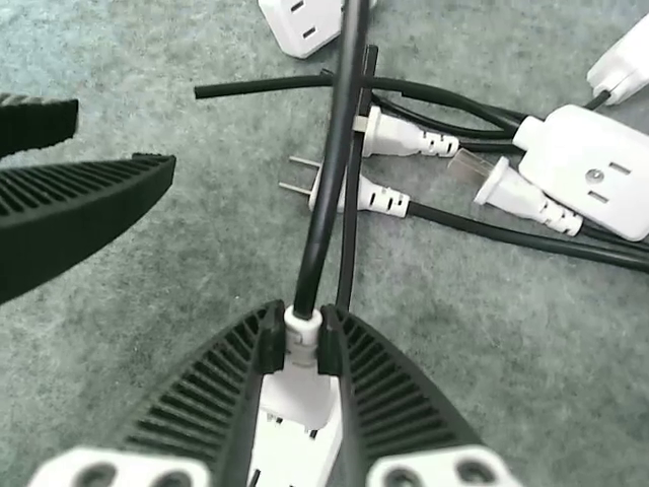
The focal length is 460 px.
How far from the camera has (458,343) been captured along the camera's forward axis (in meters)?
0.164

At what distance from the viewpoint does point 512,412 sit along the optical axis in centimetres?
15.8

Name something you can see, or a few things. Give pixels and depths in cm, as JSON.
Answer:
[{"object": "white outlet socket", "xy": [287, 456], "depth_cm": 15.0}, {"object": "two-prong plug", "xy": [301, 327], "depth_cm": 12.5}]

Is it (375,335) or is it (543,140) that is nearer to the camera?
(375,335)

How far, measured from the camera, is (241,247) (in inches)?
7.23

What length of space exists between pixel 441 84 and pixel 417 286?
3.40 inches

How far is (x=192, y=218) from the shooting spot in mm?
190

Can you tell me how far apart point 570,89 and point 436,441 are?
0.533ft

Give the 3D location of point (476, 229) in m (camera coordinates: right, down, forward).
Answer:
(0.058, -0.004, 0.172)

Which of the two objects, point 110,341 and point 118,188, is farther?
point 110,341

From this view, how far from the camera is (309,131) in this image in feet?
0.640

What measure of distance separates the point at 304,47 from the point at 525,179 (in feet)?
0.344

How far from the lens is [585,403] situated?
0.156 metres

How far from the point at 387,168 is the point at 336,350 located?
0.093 meters

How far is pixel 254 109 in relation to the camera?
20.2 cm

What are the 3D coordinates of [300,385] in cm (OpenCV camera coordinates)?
(-0.6, 4.2, 13.2)

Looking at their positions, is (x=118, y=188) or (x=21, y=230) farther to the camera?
(x=118, y=188)

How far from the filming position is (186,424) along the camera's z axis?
8.4 centimetres
